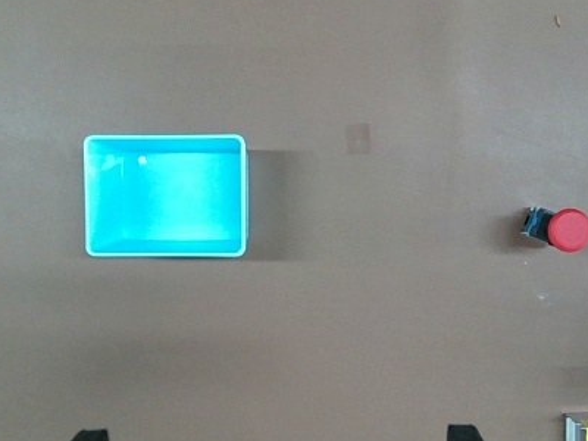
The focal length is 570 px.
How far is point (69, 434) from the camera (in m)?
0.59
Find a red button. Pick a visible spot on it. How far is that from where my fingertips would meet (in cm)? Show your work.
Where the fingertips would meet: at (281, 440), depth ≈ 16.4 cm
Red button: at (569, 227), depth ≈ 49.5 cm
Ahead = object depth − fingertip depth = 49.5 − 16.4 = 33.1 cm
Right of the fingertips ≈ 23.0 cm
Down from the fingertips ≈ -6.1 cm
Straight-line distance = √(ahead² + right² + down²) = √(33.1² + 23.0² + (-6.1)²) = 40.8 cm
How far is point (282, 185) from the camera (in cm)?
57.0
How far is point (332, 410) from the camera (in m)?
0.58
